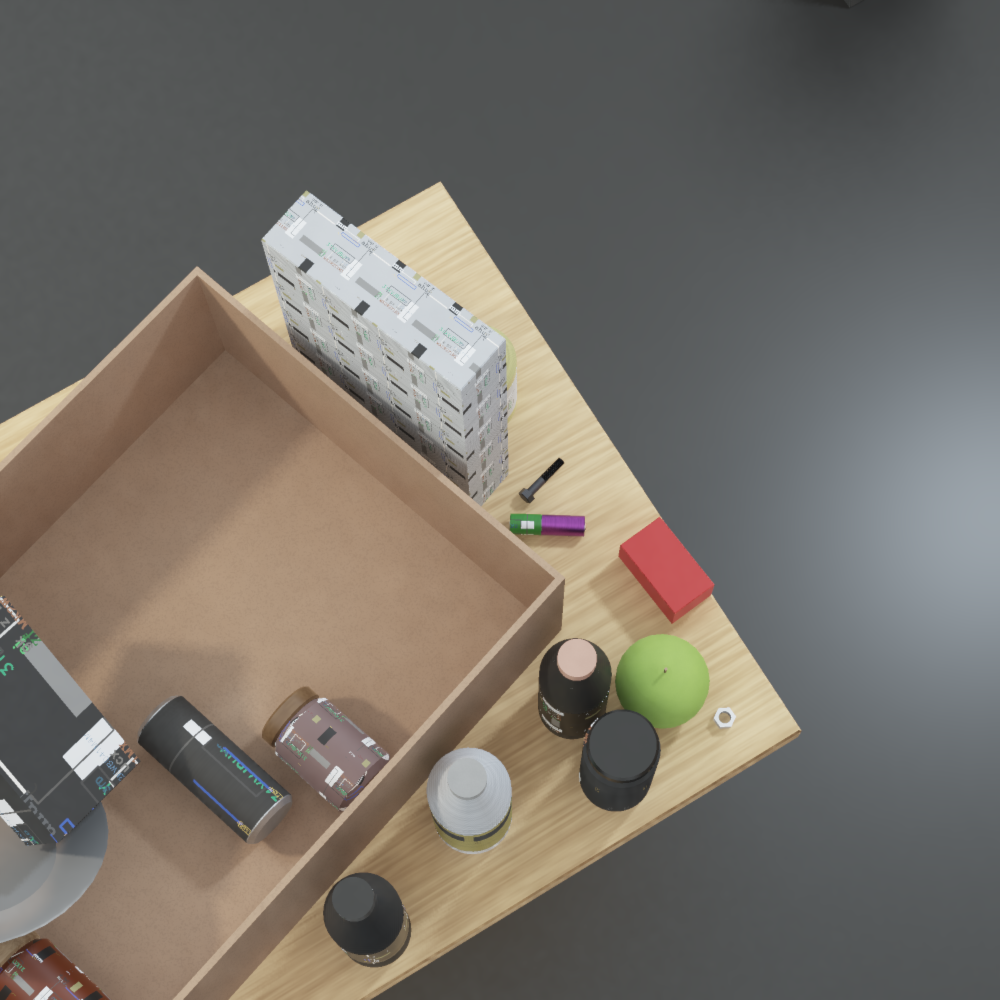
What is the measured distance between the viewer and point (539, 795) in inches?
68.47

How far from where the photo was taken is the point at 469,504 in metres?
1.64

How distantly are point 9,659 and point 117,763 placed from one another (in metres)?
0.12

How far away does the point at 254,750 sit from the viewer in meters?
1.75

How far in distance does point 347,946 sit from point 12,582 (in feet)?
1.53

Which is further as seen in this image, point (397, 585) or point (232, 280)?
point (232, 280)

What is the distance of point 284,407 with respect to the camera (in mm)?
1842

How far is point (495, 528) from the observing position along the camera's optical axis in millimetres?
1634

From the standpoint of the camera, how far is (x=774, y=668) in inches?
100.83

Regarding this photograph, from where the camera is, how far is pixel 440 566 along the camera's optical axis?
1.80 meters

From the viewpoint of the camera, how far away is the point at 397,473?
173.9 cm

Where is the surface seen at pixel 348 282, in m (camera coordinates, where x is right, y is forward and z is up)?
(-0.112, 1.534, 0.161)

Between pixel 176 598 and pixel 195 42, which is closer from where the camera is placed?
pixel 176 598

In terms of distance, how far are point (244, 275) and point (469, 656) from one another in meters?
1.09

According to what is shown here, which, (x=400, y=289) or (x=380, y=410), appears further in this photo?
(x=380, y=410)

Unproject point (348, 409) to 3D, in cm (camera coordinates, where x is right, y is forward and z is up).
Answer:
(-12.3, 168.3, 7.3)

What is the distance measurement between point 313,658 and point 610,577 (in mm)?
265
